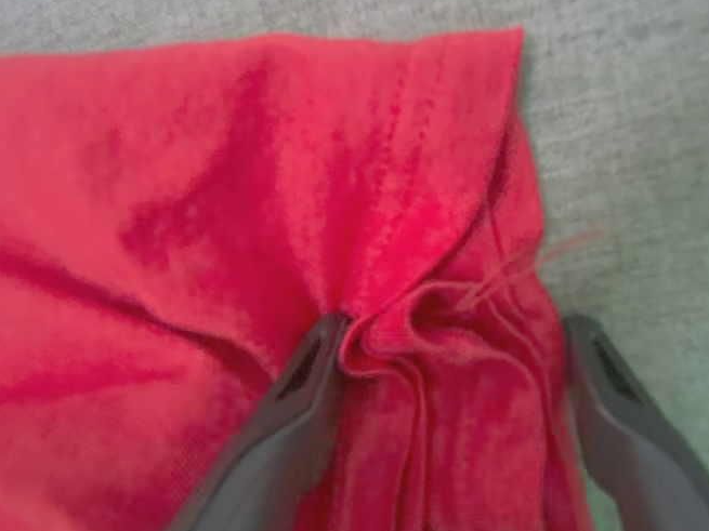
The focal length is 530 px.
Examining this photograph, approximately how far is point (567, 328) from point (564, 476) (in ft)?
0.090

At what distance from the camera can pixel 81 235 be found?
113mm

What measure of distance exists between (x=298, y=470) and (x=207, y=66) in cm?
7.2

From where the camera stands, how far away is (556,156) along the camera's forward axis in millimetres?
87

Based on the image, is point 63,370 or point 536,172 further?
point 63,370

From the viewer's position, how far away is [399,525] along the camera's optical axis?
0.316 feet

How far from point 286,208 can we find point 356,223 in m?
0.014

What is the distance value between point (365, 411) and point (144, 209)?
0.056 m

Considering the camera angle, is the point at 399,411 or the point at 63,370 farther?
the point at 63,370

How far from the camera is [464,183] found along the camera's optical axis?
9.0 cm

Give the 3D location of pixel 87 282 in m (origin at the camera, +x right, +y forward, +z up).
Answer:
(-0.053, 0.116, -0.004)

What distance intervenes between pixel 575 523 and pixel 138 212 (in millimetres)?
100

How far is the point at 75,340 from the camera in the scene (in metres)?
0.117

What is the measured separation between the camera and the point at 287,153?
0.331 ft

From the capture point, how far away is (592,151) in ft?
0.277

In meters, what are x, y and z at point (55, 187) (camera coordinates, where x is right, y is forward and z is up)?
(-0.057, 0.113, 0.015)

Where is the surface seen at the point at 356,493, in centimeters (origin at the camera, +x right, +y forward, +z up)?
(0.0, 9.9, -4.3)

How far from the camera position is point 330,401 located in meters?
0.091

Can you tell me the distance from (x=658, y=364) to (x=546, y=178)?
0.123 ft

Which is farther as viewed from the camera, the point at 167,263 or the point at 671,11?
the point at 167,263

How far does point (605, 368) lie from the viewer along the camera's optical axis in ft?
0.266
